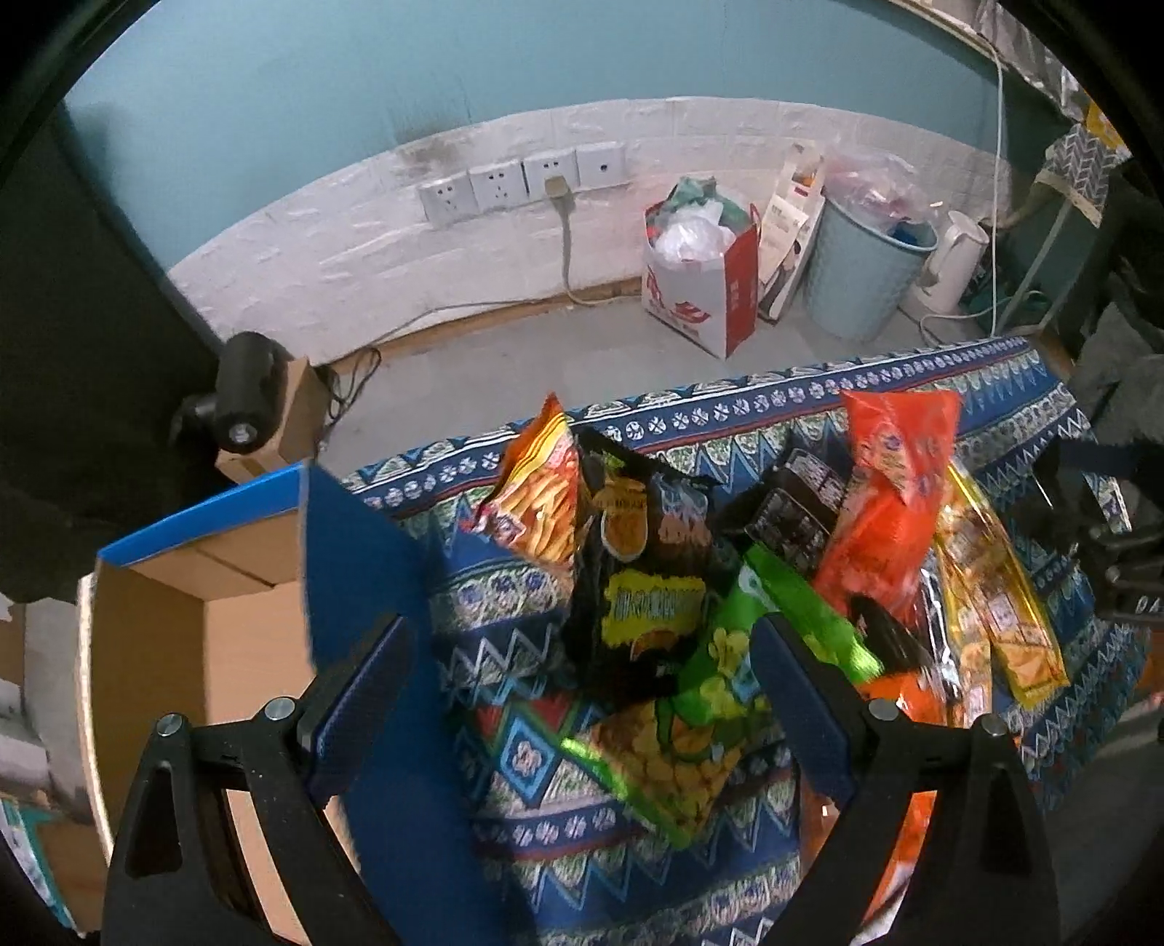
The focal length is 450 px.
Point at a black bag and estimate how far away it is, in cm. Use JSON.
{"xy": [641, 575], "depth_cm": 17.5}
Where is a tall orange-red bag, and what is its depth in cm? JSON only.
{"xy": [887, 510], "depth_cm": 16.4}
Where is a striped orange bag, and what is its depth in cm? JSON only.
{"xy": [539, 487], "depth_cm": 19.5}
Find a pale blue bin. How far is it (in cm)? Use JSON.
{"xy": [866, 269], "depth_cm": 58.9}
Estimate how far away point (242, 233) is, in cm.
49.2
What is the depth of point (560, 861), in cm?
16.1
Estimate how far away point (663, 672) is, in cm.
18.2
